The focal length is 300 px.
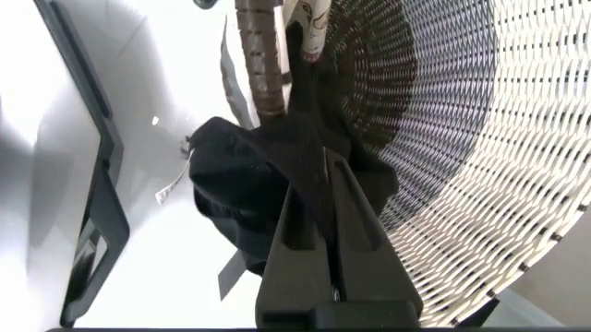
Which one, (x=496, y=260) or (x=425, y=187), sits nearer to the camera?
(x=496, y=260)

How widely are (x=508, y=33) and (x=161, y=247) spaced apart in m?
0.708

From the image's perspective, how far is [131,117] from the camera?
0.559 metres

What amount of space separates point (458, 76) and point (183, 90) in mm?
467

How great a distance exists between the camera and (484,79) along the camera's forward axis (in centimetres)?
37.4

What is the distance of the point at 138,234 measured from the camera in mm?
630

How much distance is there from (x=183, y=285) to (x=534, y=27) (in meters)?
0.777

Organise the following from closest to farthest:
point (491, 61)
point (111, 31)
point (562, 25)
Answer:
point (562, 25) < point (491, 61) < point (111, 31)

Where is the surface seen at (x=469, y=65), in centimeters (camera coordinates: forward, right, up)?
(38.8, 23.3, 13.2)

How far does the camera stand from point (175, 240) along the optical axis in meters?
0.655

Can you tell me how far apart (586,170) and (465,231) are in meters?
0.124

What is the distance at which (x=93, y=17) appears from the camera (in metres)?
0.497

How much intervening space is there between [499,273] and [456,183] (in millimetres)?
124

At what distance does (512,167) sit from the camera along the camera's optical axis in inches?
13.16

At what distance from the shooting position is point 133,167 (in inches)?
23.15

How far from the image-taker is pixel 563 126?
0.296 meters

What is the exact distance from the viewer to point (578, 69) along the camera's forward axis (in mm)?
280

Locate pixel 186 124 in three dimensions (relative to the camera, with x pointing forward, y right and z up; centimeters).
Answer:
(58.9, -21.0, 8.1)

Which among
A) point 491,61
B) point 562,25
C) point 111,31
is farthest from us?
point 111,31

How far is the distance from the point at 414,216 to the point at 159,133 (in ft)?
1.579

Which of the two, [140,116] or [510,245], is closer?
[510,245]

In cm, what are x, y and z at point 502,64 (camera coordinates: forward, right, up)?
(34.8, 25.0, 12.1)

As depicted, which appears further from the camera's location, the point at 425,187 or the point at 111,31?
the point at 111,31
